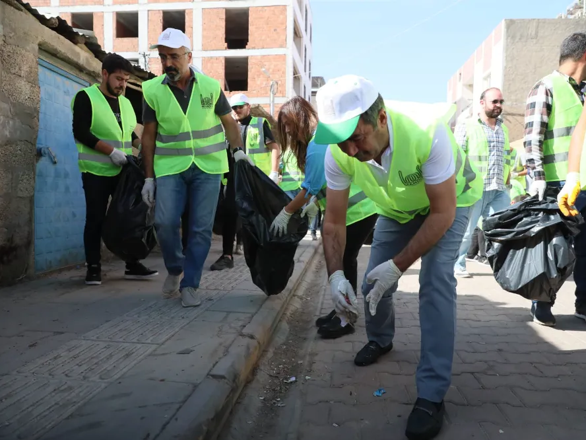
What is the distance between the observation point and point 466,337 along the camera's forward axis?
340 centimetres

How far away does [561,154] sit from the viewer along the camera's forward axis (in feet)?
12.0

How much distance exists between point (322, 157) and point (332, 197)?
935mm

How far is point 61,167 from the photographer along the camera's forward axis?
5040mm

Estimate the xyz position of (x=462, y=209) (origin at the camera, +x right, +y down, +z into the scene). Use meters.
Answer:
(0.82, -0.05, 2.46)

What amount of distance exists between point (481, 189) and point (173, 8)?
3201 cm

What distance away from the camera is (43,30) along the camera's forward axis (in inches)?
181

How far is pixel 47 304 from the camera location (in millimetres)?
3683

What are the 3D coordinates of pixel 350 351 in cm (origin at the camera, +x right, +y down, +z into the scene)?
(36, 82, 318)

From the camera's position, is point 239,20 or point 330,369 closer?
point 330,369

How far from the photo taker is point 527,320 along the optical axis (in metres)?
3.83

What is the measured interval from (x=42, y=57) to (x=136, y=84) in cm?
199

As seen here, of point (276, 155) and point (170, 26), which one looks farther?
point (170, 26)

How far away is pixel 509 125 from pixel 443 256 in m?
22.6

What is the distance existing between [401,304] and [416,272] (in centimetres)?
191

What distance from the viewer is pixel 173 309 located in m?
3.64

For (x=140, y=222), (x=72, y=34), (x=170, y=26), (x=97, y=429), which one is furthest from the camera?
(x=170, y=26)

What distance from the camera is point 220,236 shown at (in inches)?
351

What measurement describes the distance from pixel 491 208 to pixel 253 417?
15.3 feet

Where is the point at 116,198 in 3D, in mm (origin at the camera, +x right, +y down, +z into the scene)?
(-1416, -172, 4109)

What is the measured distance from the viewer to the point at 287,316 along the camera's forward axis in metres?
4.11

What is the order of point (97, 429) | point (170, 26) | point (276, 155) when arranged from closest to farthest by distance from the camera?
point (97, 429), point (276, 155), point (170, 26)

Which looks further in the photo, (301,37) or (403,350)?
(301,37)
